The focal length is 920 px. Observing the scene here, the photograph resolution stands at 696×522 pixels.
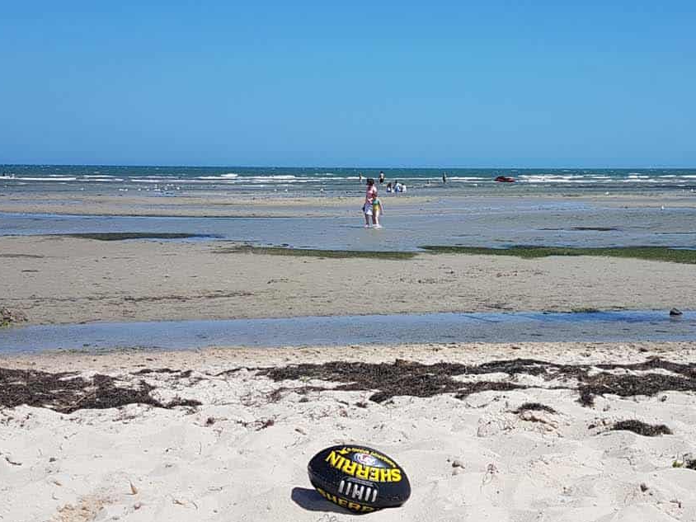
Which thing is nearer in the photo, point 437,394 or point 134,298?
point 437,394

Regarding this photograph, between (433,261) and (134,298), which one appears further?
(433,261)

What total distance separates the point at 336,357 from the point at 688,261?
38.9ft

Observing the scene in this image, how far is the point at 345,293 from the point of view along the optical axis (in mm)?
14587

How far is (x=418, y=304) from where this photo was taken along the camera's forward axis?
13.7 metres

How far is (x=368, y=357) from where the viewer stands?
9.81 metres

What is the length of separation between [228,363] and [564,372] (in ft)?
10.9

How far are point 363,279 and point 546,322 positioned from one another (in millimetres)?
4643

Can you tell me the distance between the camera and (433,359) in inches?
379

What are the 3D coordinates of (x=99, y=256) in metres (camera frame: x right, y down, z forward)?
(-5.31, -0.09, 19.55)

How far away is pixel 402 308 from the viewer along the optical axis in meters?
13.3

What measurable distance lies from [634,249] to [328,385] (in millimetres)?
15241

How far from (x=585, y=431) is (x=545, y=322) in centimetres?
581

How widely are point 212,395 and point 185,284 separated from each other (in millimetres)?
7856

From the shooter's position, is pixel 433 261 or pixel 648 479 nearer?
pixel 648 479

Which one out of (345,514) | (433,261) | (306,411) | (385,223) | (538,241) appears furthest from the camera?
(385,223)

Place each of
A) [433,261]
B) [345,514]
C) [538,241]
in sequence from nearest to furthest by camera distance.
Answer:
[345,514] < [433,261] < [538,241]

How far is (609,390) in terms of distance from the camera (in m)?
7.86

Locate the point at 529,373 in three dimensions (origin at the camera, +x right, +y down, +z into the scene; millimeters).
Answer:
(1674, 1037, 8557)

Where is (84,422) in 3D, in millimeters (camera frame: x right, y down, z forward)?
(-1926, 1179, 6747)

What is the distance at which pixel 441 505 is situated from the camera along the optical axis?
4943 mm

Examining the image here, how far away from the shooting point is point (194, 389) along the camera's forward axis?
26.1 feet

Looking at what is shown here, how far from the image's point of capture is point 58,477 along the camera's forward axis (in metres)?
5.13
